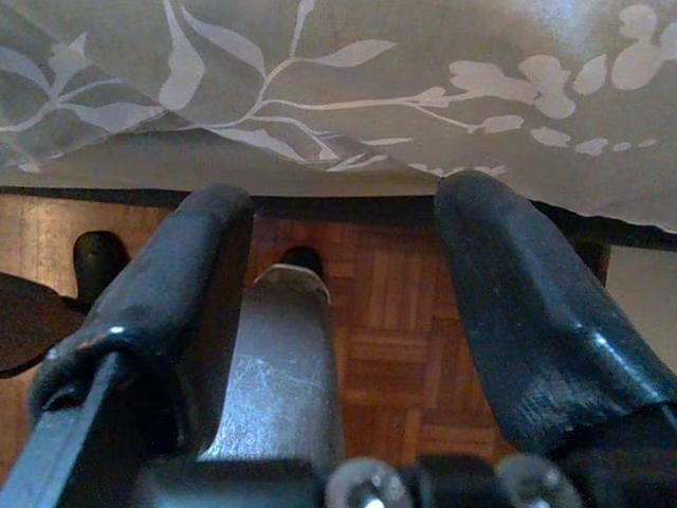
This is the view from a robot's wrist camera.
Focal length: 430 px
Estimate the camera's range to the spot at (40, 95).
Roughly 0.181 m.
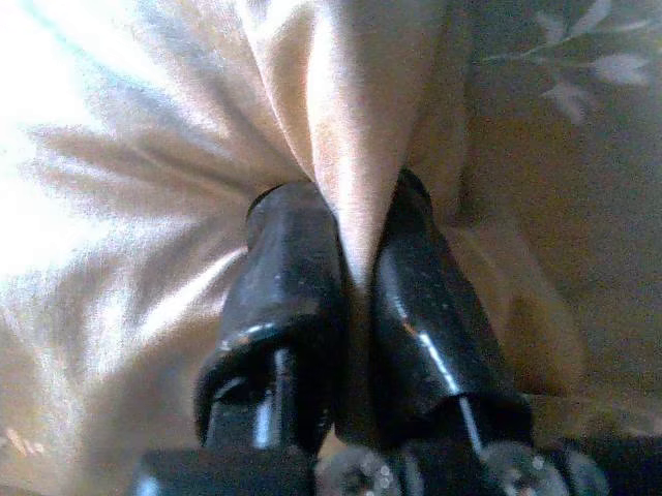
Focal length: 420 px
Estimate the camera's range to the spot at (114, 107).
Roughly 0.083 m.
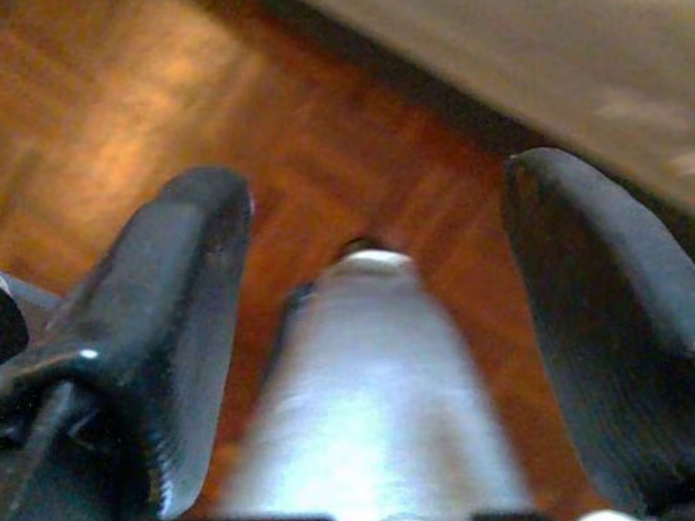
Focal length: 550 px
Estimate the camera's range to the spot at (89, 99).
Roughly 0.656 m.
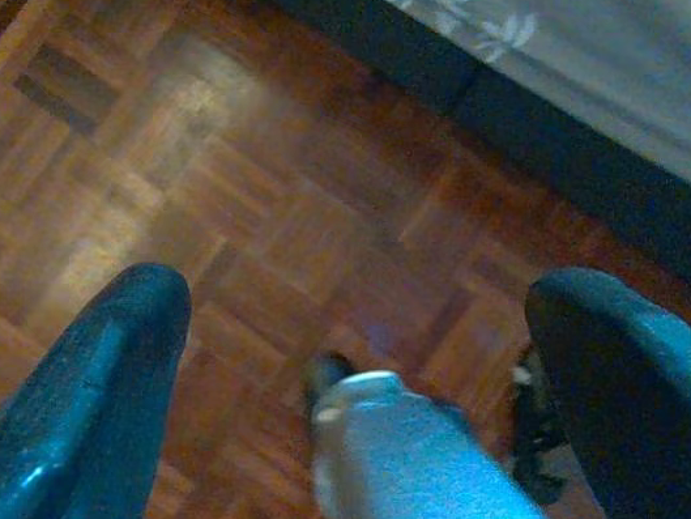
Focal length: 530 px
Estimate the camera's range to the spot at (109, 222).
Roughly 0.650 m.
